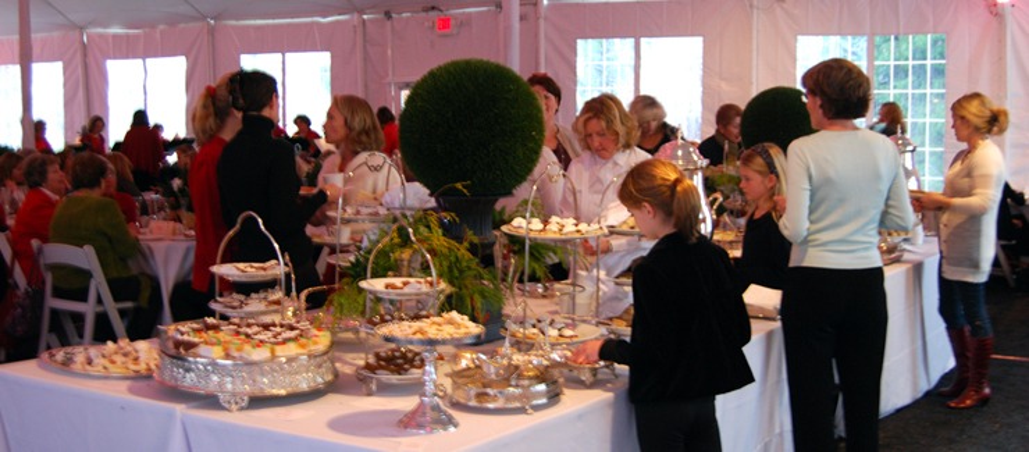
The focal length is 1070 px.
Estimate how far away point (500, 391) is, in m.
2.123
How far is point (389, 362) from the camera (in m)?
2.293
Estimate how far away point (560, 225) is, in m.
2.721
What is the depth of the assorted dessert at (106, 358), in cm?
242.4
